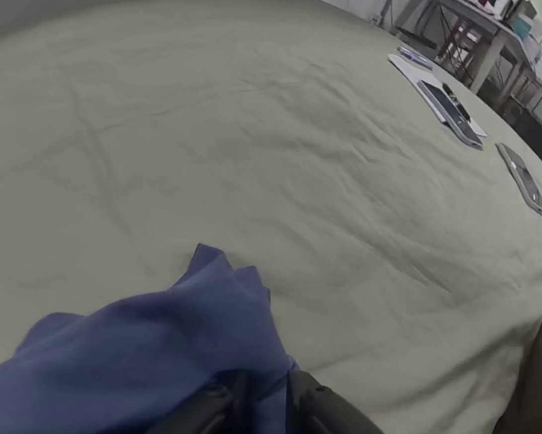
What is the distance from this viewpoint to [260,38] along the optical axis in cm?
38.6

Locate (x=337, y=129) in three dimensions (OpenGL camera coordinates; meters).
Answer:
(0.065, 0.088, -0.270)

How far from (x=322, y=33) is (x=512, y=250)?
511mm

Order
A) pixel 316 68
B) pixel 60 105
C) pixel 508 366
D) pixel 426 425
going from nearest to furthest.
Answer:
pixel 426 425
pixel 508 366
pixel 60 105
pixel 316 68

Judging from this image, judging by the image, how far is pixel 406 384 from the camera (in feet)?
0.463

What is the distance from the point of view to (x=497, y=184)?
1.099 ft

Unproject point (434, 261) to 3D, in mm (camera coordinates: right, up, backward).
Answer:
(133, -33, -203)

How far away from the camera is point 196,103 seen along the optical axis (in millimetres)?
242

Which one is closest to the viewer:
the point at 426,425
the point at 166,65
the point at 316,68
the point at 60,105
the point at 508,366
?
the point at 426,425

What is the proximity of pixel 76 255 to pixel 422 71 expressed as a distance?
69.3 cm

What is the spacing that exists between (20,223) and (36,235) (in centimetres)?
1.8

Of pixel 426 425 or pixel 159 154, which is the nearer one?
pixel 426 425

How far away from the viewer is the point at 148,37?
0.323 metres

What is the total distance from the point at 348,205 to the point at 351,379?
0.413 ft

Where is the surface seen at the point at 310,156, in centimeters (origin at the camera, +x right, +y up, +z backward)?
(3.3, 5.1, -23.5)

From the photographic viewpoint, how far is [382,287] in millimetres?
178

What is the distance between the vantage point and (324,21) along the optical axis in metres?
0.599

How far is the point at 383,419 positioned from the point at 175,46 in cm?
42.8

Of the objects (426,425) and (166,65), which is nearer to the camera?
(426,425)

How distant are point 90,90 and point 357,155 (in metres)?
0.264

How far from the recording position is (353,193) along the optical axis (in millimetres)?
222

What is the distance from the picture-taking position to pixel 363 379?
139 millimetres
